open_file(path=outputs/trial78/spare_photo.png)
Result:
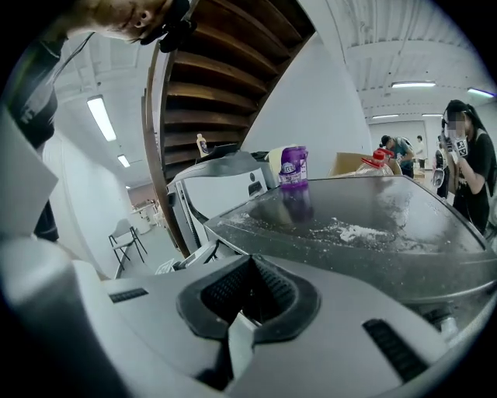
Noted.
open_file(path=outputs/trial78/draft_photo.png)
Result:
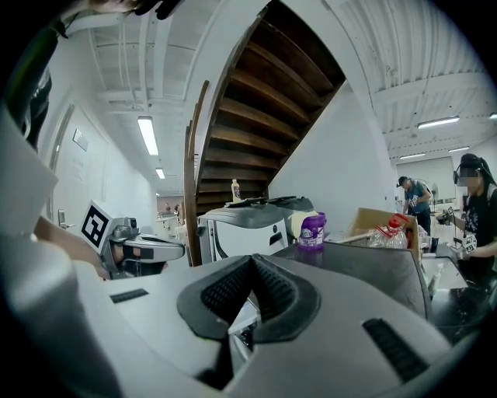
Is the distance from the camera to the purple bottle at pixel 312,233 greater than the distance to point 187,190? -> no
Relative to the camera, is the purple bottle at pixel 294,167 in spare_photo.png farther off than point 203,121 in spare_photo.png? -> no
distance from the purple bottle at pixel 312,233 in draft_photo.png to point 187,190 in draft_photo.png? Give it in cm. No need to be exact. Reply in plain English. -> 157 centimetres
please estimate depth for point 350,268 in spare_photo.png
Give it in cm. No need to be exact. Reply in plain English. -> Maybe 9 centimetres.
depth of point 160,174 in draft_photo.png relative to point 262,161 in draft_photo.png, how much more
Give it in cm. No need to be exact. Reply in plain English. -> Point 160,174 in draft_photo.png is farther by 166 centimetres.
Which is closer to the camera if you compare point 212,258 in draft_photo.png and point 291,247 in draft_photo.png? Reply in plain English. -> The nearer one is point 291,247 in draft_photo.png.
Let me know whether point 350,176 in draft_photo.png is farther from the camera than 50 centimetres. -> yes
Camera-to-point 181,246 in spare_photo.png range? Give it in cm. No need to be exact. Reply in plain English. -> 142 centimetres from the camera.
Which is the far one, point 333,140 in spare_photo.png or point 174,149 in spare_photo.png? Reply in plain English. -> Point 174,149 in spare_photo.png sits farther back.
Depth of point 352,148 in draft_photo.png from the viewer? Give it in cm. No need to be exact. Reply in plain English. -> Approximately 102 centimetres.
